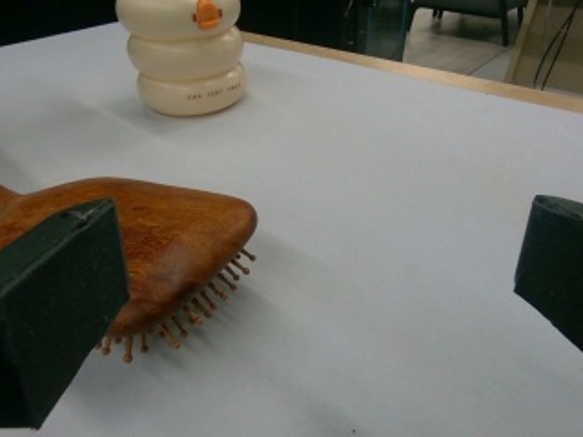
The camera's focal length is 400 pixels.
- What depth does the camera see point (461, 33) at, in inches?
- 126.5in
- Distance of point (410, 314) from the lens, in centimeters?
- 18.0cm
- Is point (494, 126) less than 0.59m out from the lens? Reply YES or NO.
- YES
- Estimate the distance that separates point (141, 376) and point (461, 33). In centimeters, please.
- 373.1cm
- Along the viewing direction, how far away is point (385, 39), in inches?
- 76.0in
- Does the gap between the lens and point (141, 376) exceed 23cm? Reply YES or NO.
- NO
